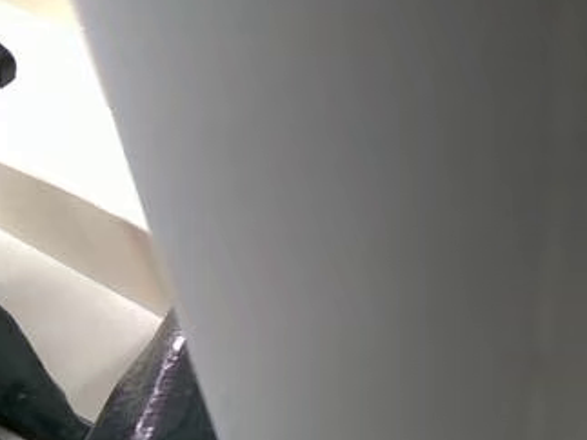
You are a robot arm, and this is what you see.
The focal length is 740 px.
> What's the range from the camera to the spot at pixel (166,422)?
roughly 0.064 metres
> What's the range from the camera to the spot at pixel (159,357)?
roughly 0.068 metres
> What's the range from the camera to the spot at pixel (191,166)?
roughly 0.050 metres
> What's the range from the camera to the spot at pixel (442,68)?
roughly 0.039 metres
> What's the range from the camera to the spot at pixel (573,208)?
roughly 0.043 metres
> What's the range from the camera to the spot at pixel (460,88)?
roughly 0.040 metres
